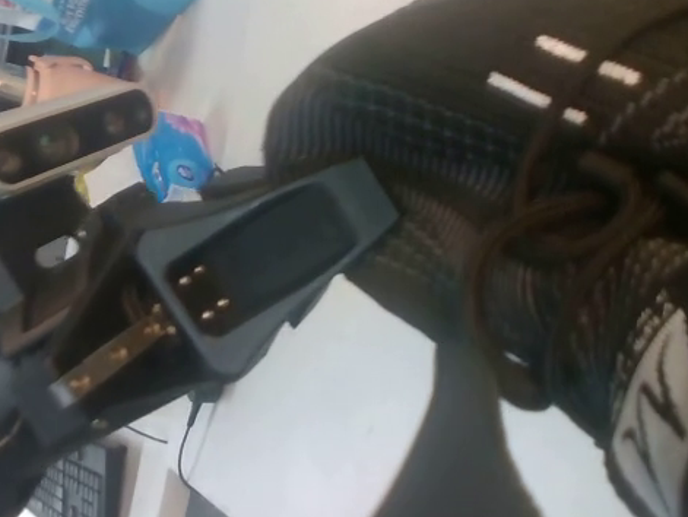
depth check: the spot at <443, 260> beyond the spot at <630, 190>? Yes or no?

Yes.

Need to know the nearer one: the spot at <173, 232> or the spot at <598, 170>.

The spot at <598, 170>.

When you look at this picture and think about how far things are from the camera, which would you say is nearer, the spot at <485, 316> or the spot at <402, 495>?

The spot at <402, 495>.

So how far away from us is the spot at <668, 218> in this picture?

19.3cm.

